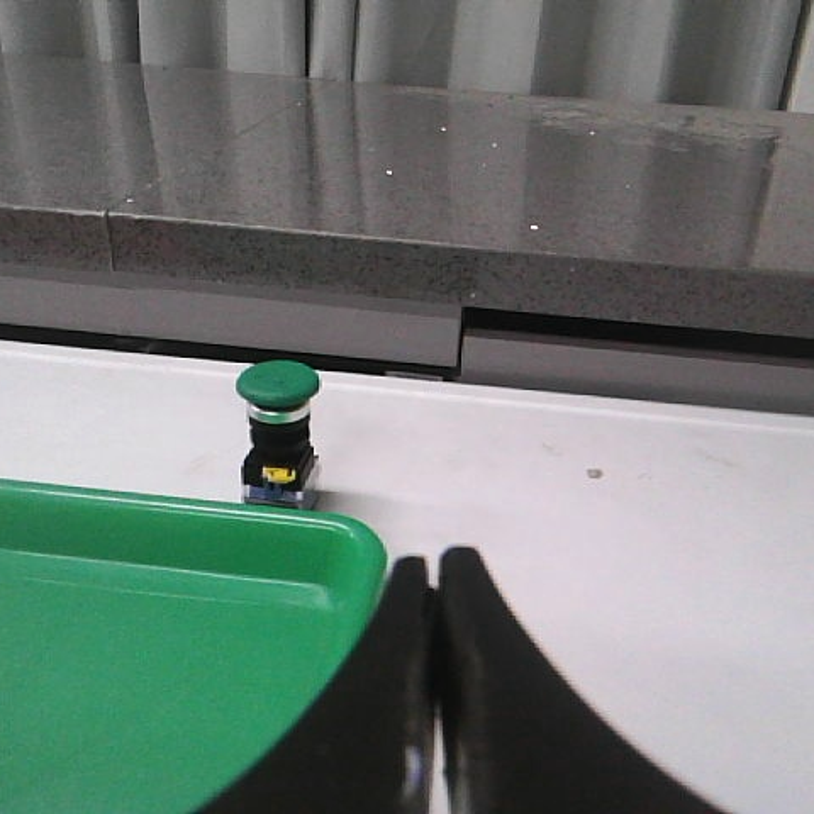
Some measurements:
### how much further forward from the gripper tips to the green tray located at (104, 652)
Close to 17.7 cm.

### In the wrist image, what vertical offset does the green tray have from the end effector's pointing axis?
Offset is 14.5 cm down.

### Give the horizontal offset in the image from the fingertips to the green tray.
Maybe 13.3 cm to the left.

